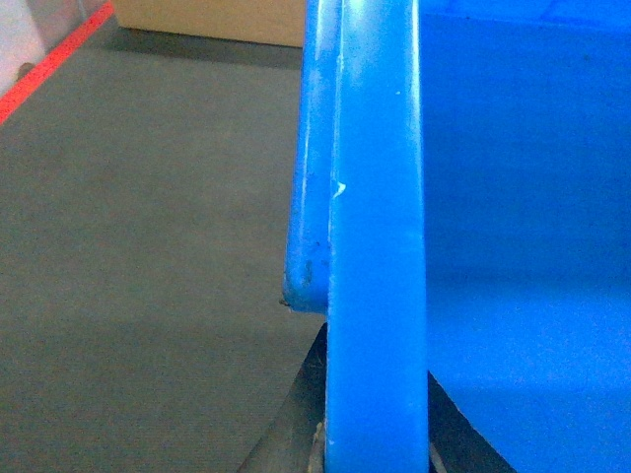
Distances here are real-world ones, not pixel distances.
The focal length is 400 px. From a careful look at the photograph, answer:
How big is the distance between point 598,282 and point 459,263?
8.3 centimetres

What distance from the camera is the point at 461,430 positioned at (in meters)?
0.07

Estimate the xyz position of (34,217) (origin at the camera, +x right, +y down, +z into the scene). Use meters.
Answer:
(-0.348, -0.034, 0.475)

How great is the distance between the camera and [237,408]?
1.121 feet

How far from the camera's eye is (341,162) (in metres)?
0.07

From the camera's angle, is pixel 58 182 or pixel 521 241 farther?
pixel 58 182

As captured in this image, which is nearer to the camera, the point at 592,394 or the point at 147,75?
the point at 592,394

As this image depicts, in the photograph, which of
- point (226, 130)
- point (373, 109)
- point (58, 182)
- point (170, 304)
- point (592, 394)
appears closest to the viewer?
point (373, 109)

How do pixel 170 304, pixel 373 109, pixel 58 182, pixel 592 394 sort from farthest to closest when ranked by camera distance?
1. pixel 58 182
2. pixel 170 304
3. pixel 592 394
4. pixel 373 109

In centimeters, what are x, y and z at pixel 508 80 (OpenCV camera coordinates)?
(11.8, -10.7, 25.5)

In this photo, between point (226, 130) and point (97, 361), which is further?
point (226, 130)

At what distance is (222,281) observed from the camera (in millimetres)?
432

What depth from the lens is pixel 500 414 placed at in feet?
0.70

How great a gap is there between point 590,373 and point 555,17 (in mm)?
219

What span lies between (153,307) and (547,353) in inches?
13.65

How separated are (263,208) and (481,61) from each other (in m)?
0.33

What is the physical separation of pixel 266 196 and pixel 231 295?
169 millimetres

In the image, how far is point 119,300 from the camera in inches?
15.89

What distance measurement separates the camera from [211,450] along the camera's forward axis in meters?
0.32

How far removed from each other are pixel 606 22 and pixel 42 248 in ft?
1.80

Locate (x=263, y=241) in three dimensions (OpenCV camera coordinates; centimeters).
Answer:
(-7.3, -0.5, 48.0)

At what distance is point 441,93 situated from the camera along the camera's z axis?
0.848 feet

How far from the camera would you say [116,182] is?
530 mm
